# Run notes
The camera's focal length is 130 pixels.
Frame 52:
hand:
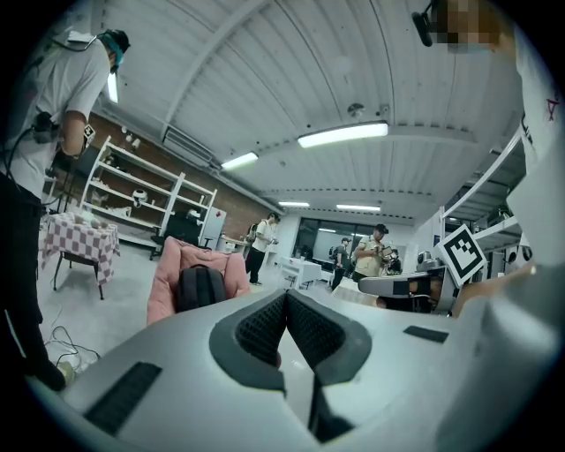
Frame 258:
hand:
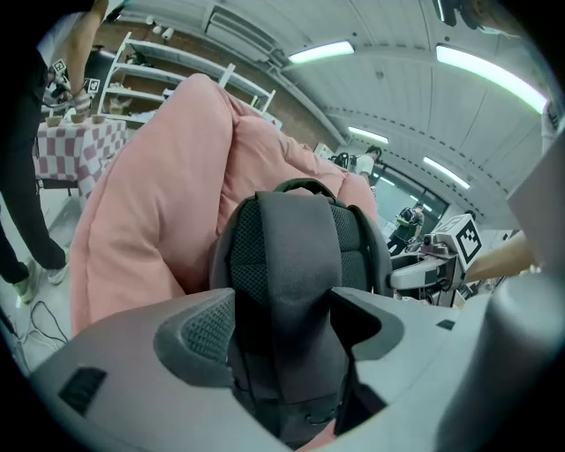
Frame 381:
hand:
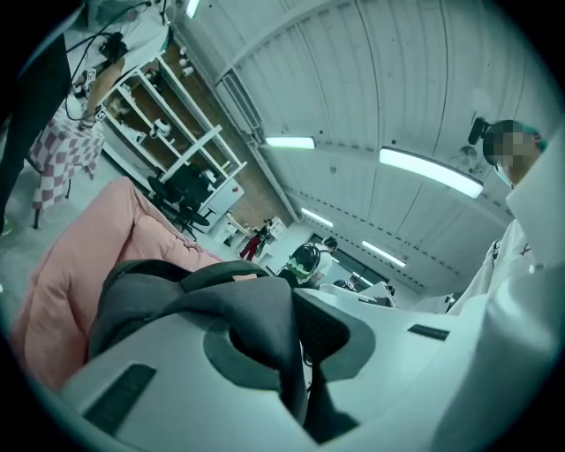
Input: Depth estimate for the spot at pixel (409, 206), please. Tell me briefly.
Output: It's 1.75 m away.
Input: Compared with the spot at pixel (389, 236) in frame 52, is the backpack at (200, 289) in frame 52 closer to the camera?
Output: yes
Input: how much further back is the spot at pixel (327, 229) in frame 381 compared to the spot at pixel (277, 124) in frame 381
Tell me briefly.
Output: That's about 2.47 m.
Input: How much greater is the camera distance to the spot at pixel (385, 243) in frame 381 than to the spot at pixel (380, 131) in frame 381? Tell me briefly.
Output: The spot at pixel (385, 243) in frame 381 sits 1.46 m further back.
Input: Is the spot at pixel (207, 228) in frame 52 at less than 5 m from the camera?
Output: yes
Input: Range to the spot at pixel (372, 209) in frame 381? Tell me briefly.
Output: 2.57 m from the camera.
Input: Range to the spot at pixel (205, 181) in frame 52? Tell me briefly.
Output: About 3.68 m from the camera.
